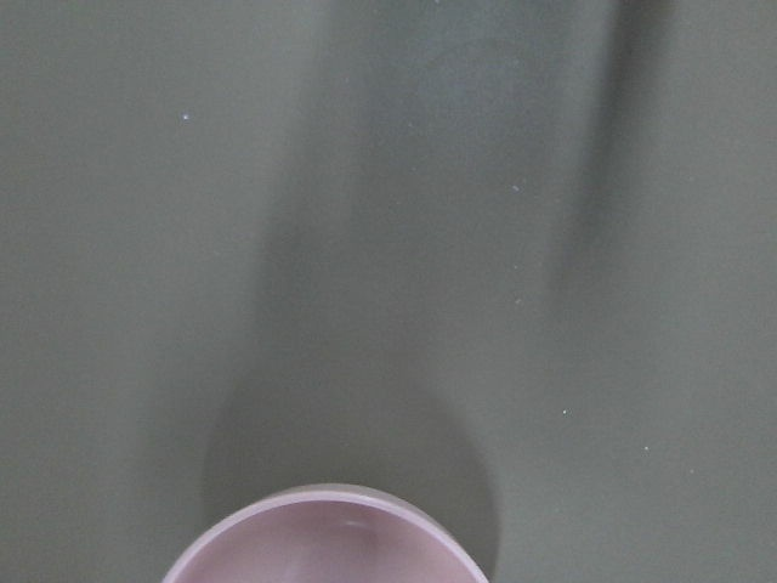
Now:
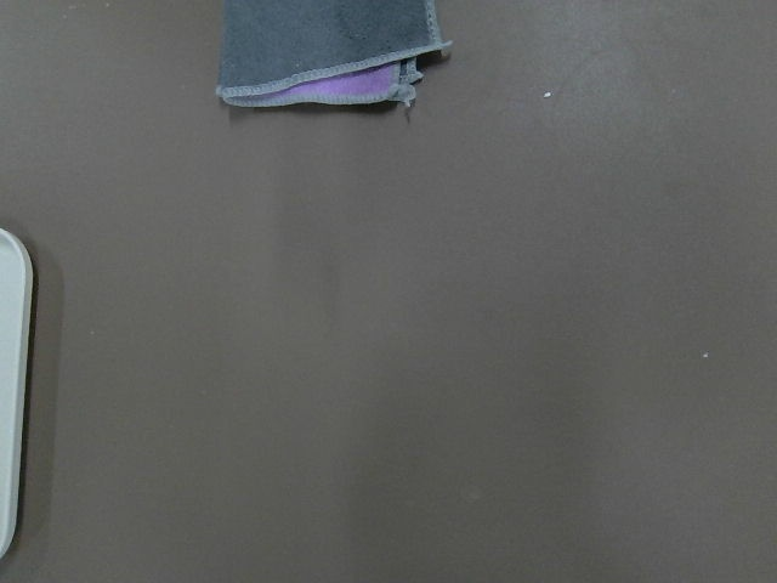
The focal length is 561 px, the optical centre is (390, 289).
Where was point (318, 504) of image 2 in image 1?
out of view
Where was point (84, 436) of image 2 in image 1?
out of view
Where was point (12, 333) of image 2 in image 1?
out of view
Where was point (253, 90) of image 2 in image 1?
out of view
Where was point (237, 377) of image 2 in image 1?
out of view
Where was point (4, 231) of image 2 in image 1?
out of view
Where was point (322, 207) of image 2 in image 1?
out of view
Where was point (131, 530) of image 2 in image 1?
out of view
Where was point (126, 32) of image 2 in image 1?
out of view
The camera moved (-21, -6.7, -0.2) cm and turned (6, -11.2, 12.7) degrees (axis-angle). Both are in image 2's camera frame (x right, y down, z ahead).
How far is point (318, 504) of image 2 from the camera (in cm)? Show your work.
In image 1: out of view, so can't triangulate
Depth ≈ 31.6 cm
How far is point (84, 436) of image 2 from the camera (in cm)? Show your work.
In image 1: out of view, so can't triangulate
Depth ≈ 35.3 cm
